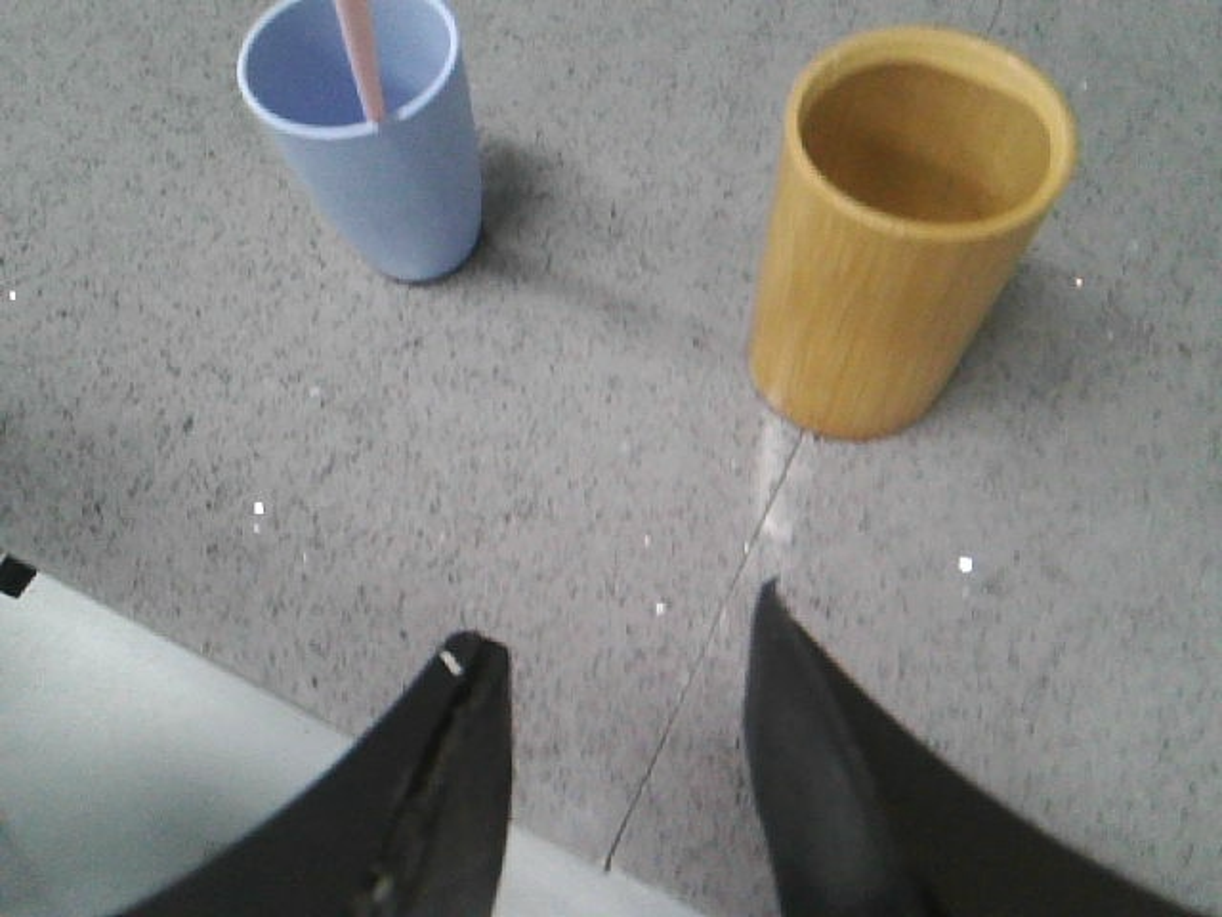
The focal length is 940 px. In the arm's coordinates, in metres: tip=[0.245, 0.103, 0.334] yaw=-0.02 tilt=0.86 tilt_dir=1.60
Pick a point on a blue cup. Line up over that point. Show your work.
Blue cup: pixel (367, 144)
Going straight down, the gripper lands at: (672, 859)
Error right in the image ≈ -0.090 m
Error up in the image ≈ 0.213 m
Image right, in the arm's axes = (cos(yaw), sin(yaw)) = (cos(-0.02), sin(-0.02)) = (1.000, -0.020)
Image up, in the arm's axes = (-sin(yaw), cos(yaw)) = (0.020, 1.000)
Move = error right × image right + error up × image up = -0.090 × (1.000, -0.020) + 0.213 × (0.020, 1.000) = (-0.086, 0.215) m
Goal = tip + move = (0.245, 0.103) + (-0.086, 0.215) = (0.159, 0.318) m
Distance to move = √((-0.086)² + 0.215²) = 0.232 m
Already lined up (within 0.02 m)? 0.232 ≥ 0.02, so no
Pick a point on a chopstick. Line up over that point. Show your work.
Chopstick: pixel (358, 54)
Going straight down, the gripper lands at: (672, 859)
Error right in the image ≈ -0.073 m
Error up in the image ≈ 0.189 m
Image right, in the arm's axes = (cos(yaw), sin(yaw)) = (cos(-0.02), sin(-0.02)) = (1.000, -0.020)
Image up, in the arm's axes = (-sin(yaw), cos(yaw)) = (0.020, 1.000)
Move = error right × image right + error up × image up = -0.073 × (1.000, -0.020) + 0.189 × (0.020, 1.000) = (-0.069, 0.190) m
Goal = tip + move = (0.245, 0.103) + (-0.069, 0.190) = (0.176, 0.293) m
Distance to move = √((-0.069)² + 0.190²) = 0.202 m
Already lined up (within 0.02 m)? 0.202 ≥ 0.02, so no
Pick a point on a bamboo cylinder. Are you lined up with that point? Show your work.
Bamboo cylinder: pixel (907, 228)
Going straight down, the gripper lands at: (672, 859)
Error right in the image ≈ 0.074 m
Error up in the image ≈ 0.144 m
Image right, in the arm's axes = (cos(yaw), sin(yaw)) = (cos(-0.02), sin(-0.02)) = (1.000, -0.020)
Image up, in the arm's axes = (-sin(yaw), cos(yaw)) = (0.020, 1.000)
Move = error right × image right + error up × image up = 0.074 × (1.000, -0.020) + 0.144 × (0.020, 1.000) = (0.077, 0.143) m
Goal = tip + move = (0.245, 0.103) + (0.077, 0.143) = (0.322, 0.246) m
Distance to move = √(0.077² + 0.143²) = 0.162 m
Lined up (within 0.02 m)? 0.162 ≥ 0.02, so no
